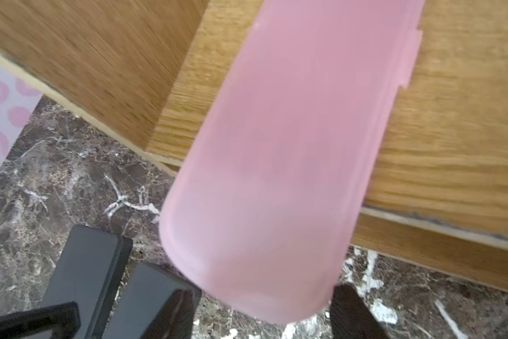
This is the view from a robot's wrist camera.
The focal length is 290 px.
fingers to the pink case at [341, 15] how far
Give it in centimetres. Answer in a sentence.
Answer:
I estimate 12.1 centimeters.
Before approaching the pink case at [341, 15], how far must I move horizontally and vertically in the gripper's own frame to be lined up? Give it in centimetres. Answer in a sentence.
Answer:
The gripper should go 3.6 centimeters to the right and 7.4 centimeters up.
